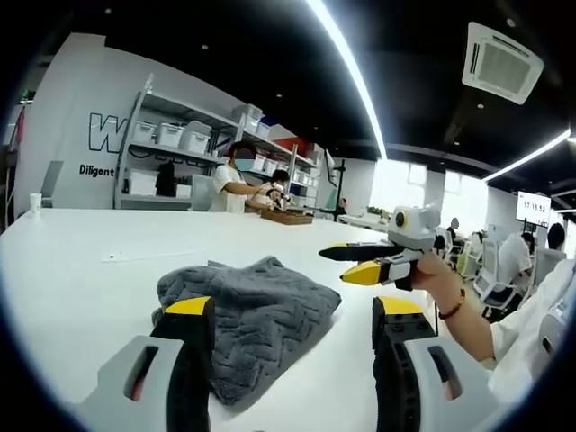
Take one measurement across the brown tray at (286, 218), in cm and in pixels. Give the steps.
True size ≈ 38.5 cm
Edges: (261, 216), (312, 219)
Apparent size = √((312 − 261)² + (219 − 216)²) = 51 px
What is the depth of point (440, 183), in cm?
442.5
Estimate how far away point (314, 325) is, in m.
0.211
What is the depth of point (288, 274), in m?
0.318
